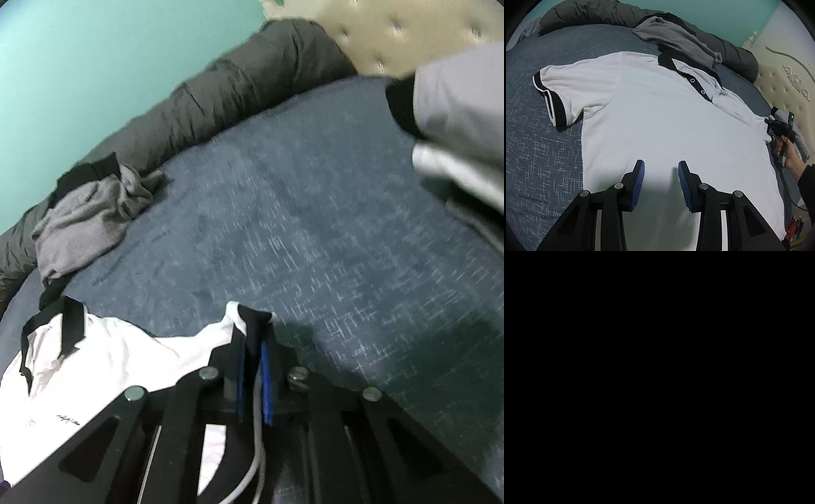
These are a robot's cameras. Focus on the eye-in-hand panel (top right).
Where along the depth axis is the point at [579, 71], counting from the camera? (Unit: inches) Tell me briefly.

I'd say 6.2 inches.

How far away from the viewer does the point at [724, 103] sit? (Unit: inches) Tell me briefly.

Around 11.8 inches.

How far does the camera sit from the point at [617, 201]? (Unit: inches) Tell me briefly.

Estimated at 2.5 inches.

